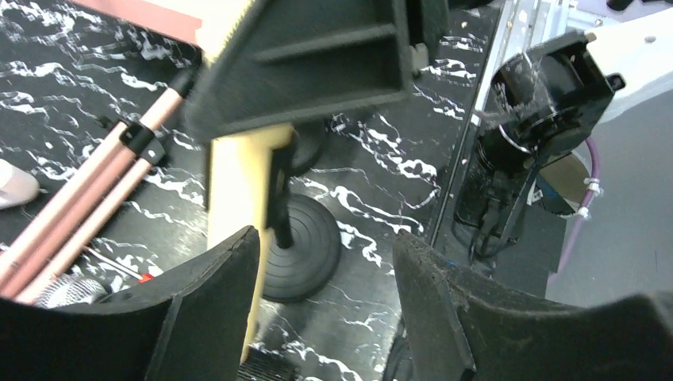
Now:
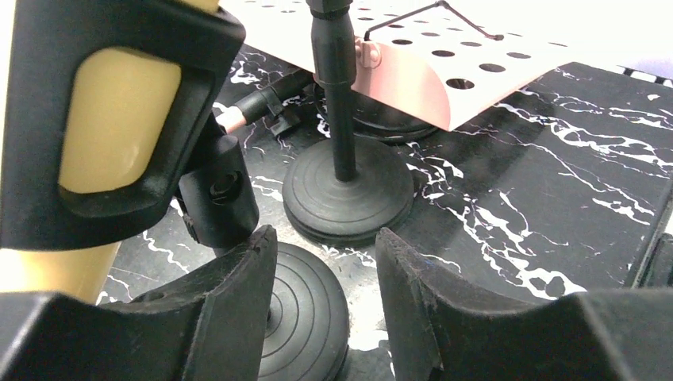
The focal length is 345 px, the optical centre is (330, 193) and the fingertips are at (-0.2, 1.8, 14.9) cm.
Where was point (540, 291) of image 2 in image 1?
[410, 173]
